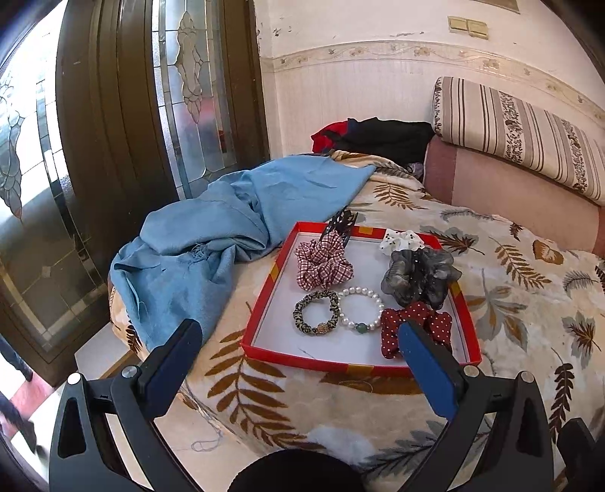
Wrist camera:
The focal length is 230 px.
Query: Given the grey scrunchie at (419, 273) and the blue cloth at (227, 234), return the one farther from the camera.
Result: blue cloth
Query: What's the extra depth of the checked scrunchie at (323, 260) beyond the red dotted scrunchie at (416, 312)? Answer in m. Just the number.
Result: 0.099
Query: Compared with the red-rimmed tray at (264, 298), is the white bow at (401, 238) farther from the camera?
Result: Yes
